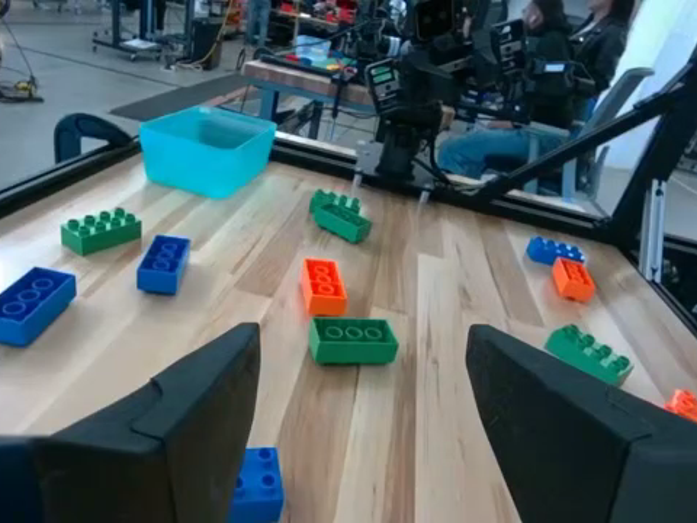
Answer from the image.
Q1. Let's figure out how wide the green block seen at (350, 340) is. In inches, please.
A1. 1.4 in

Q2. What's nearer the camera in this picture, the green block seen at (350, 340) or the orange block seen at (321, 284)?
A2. the green block

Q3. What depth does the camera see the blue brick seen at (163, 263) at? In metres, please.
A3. 0.397 m

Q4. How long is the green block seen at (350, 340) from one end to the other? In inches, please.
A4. 2.7 in

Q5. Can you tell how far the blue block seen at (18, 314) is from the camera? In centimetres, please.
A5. 30.9 cm

